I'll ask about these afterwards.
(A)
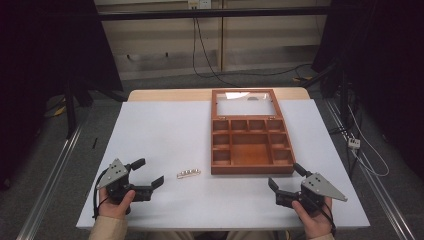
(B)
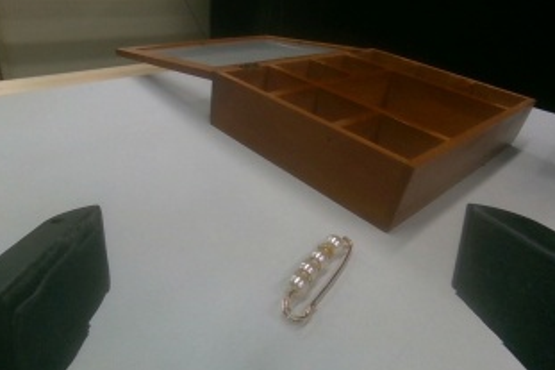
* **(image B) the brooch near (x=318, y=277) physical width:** 2 cm.
